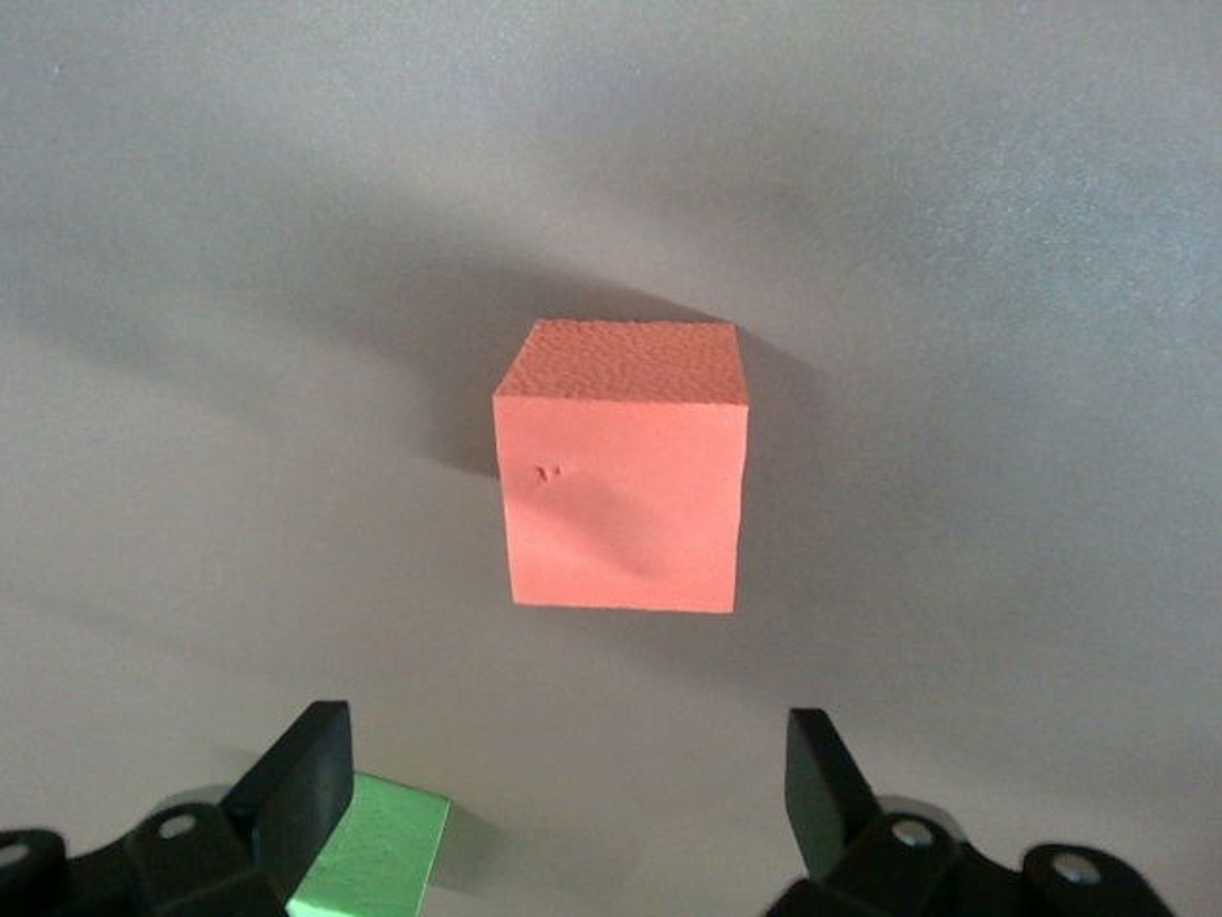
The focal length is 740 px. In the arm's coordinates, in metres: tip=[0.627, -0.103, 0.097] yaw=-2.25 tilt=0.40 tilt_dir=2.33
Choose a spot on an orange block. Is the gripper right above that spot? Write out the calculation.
Orange block: pixel (621, 415)
Going straight down, the gripper lands at: (602, 505)
Error right in the image ≈ 0.010 m
Error up in the image ≈ 0.061 m
Image right, in the arm's axes = (cos(yaw), sin(yaw)) = (cos(-2.25), sin(-2.25)) = (-0.628, -0.778)
Image up, in the arm's axes = (-sin(yaw), cos(yaw)) = (0.778, -0.628)
Move = error right * image right + error up * image up = 0.010 * (-0.628, -0.778) + 0.061 * (0.778, -0.628) = (0.041, -0.046) m
Target = tip + move = (0.627, -0.103) + (0.041, -0.046) = (0.668, -0.149) m
Length of the move = sqrt(0.041^2 + (-0.046)^2) = 0.062 m
Lined up (within 0.02 m)? 0.062 >= 0.02, so no
